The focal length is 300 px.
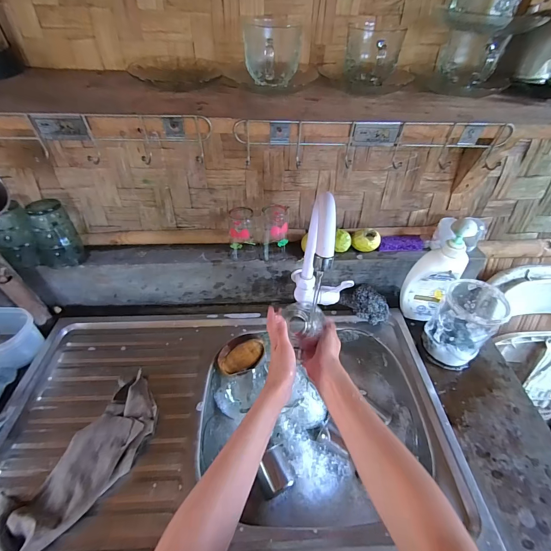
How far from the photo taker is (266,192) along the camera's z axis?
0.632 m

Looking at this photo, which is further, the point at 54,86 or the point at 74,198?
the point at 74,198

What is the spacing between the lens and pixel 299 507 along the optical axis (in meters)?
0.504

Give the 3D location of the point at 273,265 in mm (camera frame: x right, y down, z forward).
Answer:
(-5, -23, 651)

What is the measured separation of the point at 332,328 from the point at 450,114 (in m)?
0.354

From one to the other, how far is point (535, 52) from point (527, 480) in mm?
632

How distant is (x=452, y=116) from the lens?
386mm

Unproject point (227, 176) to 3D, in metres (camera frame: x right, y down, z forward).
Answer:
(-0.099, -0.204, 0.607)

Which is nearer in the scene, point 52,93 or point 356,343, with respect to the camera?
point 52,93

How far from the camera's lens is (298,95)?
16.49 inches

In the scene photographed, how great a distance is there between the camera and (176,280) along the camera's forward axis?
0.664 meters

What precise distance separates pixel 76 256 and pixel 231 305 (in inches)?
13.34

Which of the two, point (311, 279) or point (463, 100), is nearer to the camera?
point (463, 100)

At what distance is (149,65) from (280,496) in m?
0.728

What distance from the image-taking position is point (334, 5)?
1.459ft

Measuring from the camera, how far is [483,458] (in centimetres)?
49.5

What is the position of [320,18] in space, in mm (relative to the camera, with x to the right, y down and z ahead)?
(72, -408, 455)

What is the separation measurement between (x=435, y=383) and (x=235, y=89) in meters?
0.605

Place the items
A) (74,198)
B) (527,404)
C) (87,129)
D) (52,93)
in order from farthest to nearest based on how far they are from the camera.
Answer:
(74,198) > (527,404) > (52,93) > (87,129)

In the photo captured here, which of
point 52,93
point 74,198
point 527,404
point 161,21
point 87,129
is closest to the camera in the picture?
point 87,129

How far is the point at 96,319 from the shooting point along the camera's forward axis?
2.262 ft

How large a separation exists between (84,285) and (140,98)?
1.453 feet

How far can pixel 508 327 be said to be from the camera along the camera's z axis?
859mm
